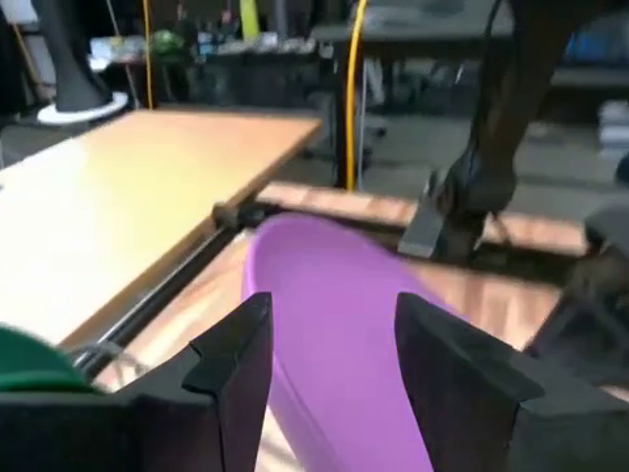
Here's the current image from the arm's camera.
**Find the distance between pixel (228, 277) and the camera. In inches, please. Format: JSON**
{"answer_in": 25.3}

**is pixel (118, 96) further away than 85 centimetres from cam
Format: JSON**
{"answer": true}

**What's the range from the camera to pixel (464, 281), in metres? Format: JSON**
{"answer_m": 0.604}

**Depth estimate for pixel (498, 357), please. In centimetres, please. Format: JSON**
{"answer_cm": 7.1}

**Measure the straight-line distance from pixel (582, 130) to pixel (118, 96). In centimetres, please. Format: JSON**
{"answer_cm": 274.4}

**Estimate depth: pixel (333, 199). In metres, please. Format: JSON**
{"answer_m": 0.823}

